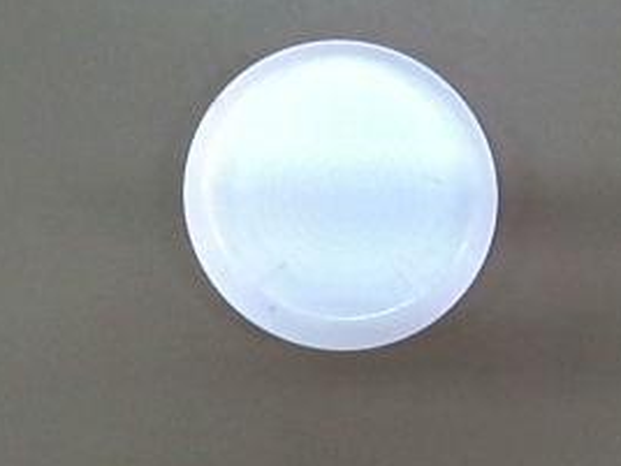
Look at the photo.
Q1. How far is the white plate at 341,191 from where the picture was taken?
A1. around 544 mm

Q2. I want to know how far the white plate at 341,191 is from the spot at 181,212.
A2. around 99 mm

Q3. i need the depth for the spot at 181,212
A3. around 560 mm

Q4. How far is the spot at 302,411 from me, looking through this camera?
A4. around 576 mm

